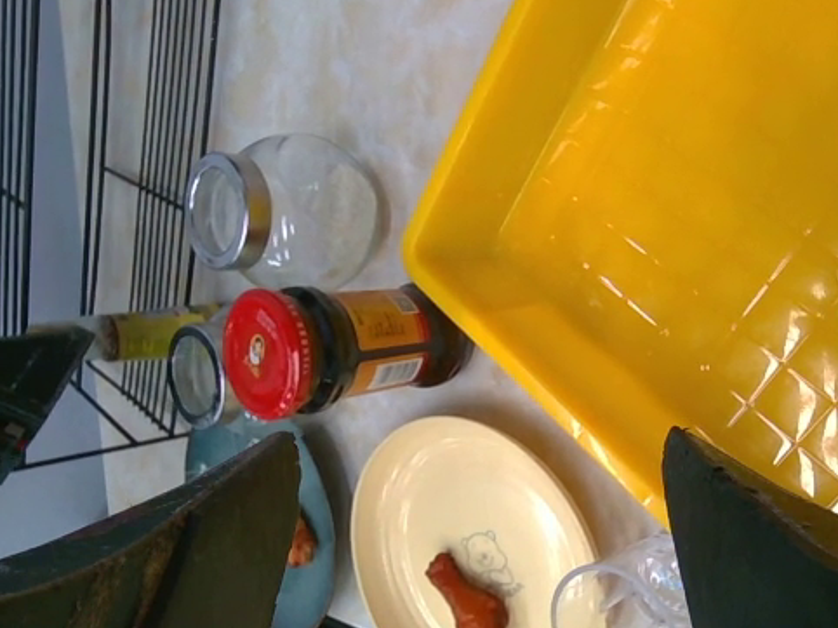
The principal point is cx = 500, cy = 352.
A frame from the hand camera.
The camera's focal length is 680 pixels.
Question: where's the red-lidded jar relative to the fingertips? xyz in inches, axes x forward, y left, z up
Answer: 6.7, 3.5, 0.9

